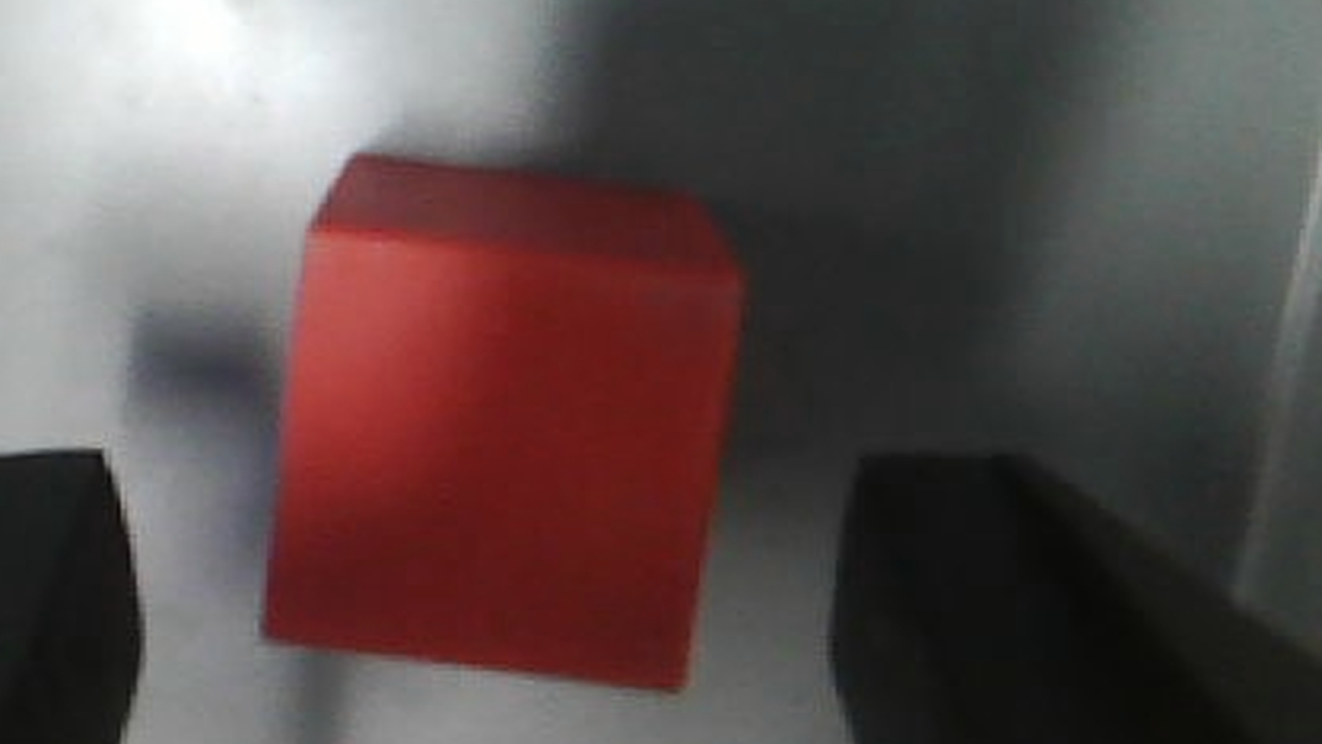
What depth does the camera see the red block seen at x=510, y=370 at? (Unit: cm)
11.9
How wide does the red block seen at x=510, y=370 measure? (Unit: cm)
3.3
